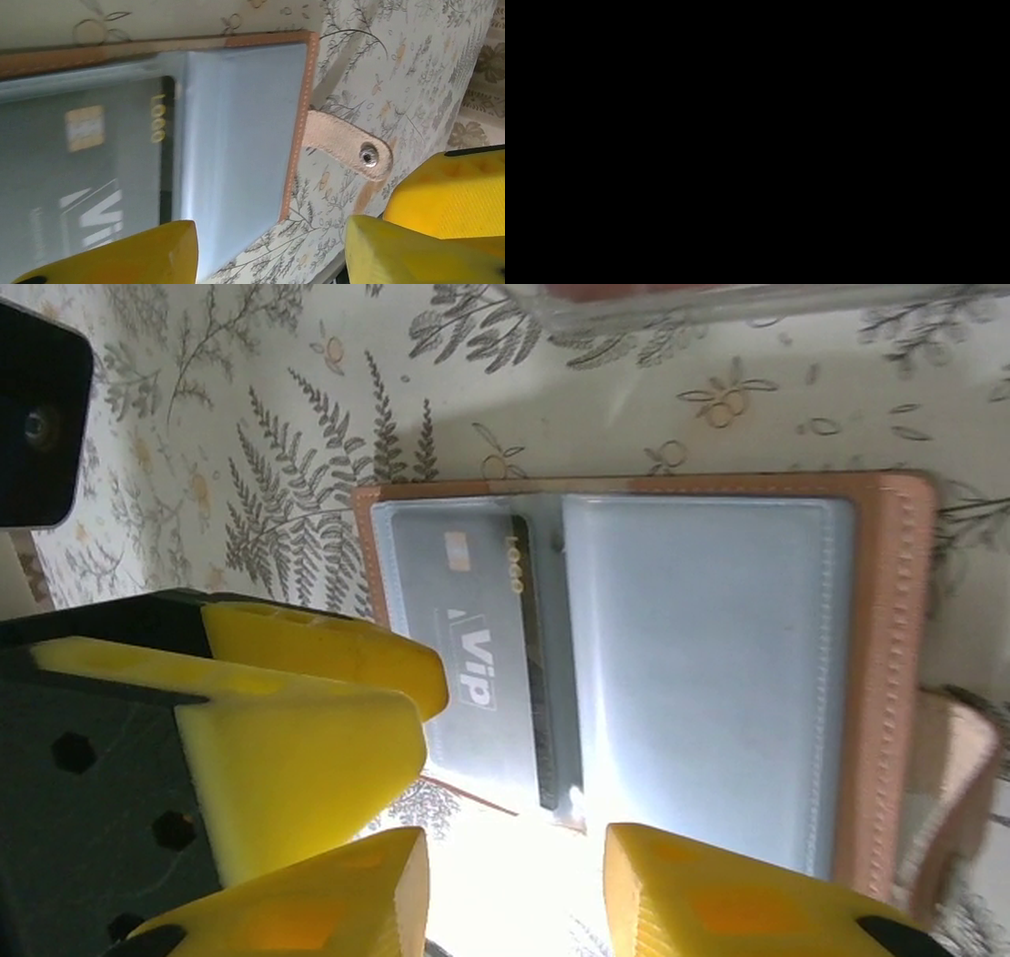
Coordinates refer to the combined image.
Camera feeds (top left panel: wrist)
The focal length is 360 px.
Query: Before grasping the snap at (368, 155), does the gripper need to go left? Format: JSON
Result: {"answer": false}
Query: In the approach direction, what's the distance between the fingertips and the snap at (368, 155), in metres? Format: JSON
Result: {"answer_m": 0.078}
